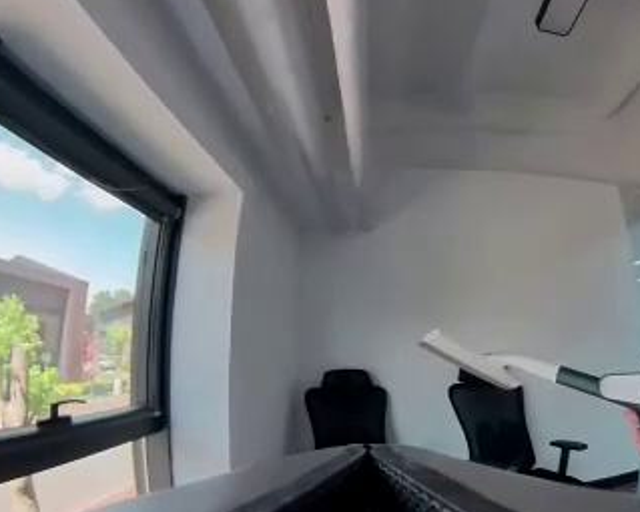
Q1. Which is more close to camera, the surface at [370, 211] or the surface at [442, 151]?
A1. The surface at [370, 211]

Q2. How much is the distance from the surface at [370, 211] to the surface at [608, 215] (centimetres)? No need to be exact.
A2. Approximately 200 centimetres

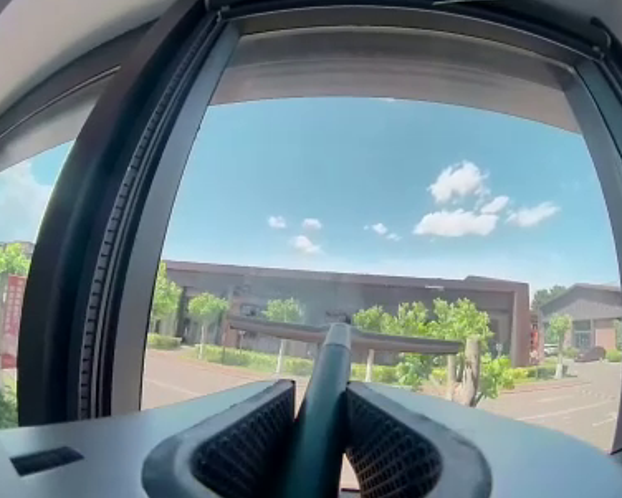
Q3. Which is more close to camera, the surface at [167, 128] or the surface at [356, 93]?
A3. The surface at [167, 128]

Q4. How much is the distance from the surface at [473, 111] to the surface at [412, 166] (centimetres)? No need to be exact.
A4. Approximately 18 centimetres

